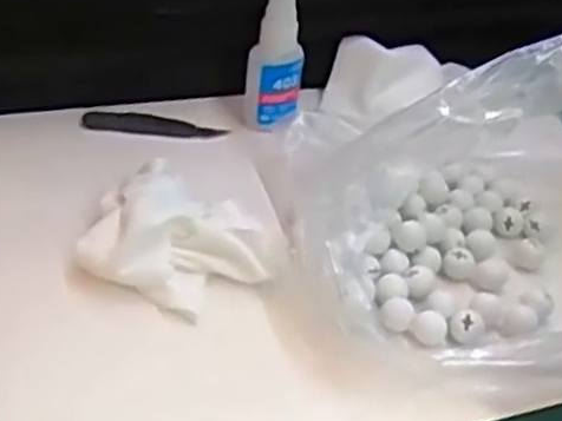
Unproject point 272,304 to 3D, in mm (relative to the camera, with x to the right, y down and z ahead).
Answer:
(-4, 45, 434)

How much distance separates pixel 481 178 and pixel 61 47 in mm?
254

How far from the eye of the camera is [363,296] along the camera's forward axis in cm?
43.0

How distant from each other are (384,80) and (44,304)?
0.265 metres

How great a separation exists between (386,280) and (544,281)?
9.0cm

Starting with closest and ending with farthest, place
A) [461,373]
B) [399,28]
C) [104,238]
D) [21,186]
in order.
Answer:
1. [461,373]
2. [104,238]
3. [21,186]
4. [399,28]

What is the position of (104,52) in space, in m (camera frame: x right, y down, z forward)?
(-0.103, -0.093, 0.523)

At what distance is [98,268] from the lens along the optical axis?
0.428 meters

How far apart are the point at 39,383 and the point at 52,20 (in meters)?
0.197

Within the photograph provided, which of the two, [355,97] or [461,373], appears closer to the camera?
[461,373]

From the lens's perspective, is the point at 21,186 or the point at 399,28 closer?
the point at 21,186

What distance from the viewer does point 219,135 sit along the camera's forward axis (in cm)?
54.5

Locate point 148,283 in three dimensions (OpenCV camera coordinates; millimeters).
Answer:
(-63, 34, 430)

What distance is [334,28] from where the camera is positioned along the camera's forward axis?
56.5 centimetres

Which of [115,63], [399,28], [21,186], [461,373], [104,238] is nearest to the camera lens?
[461,373]

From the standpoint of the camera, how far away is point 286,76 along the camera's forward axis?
1.742 ft

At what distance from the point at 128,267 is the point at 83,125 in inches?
5.54

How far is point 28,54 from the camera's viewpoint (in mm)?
524

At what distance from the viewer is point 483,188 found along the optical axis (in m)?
0.514

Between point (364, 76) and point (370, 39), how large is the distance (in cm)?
2.6

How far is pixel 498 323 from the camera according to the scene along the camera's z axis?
1.449ft

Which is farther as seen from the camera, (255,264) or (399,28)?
(399,28)

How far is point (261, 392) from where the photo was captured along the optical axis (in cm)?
40.5
